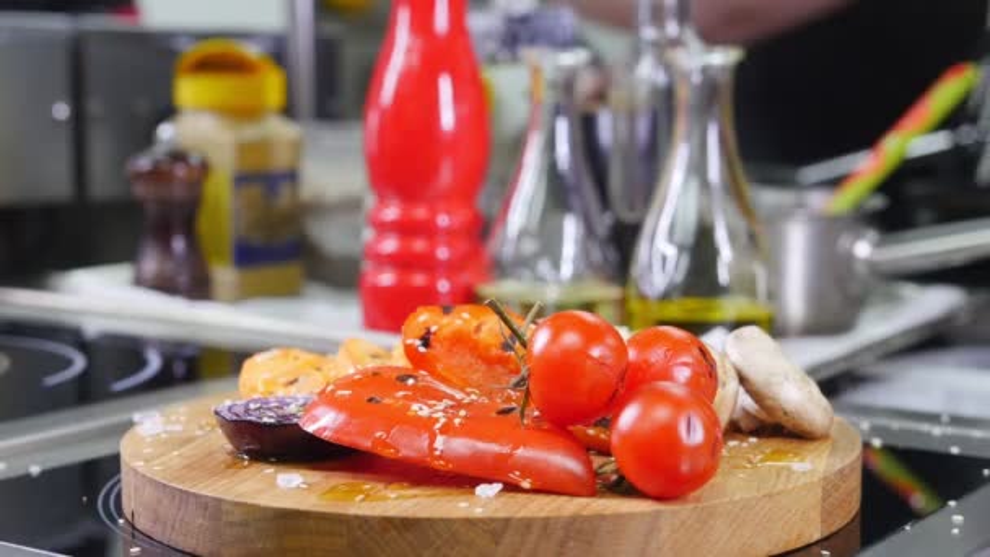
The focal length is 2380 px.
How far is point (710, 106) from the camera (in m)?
1.258
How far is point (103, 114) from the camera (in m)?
2.025
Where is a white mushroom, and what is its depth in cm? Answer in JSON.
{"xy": [779, 383], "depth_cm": 100.9}
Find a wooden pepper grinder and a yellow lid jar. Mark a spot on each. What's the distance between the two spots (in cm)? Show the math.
Wooden pepper grinder: pixel (170, 222), depth ≈ 145.9 cm
Yellow lid jar: pixel (243, 166), depth ≈ 147.3 cm
Offset in the image plane ≈ 5.6 cm
Depth offset = 147.3 - 145.9 = 1.4 cm
Straight-line distance = √(offset in the image plane² + depth offset²) = √(5.6² + 1.4²) = 5.8 cm
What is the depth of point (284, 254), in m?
1.509
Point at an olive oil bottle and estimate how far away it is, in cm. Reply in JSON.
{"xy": [700, 214], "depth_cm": 124.7}
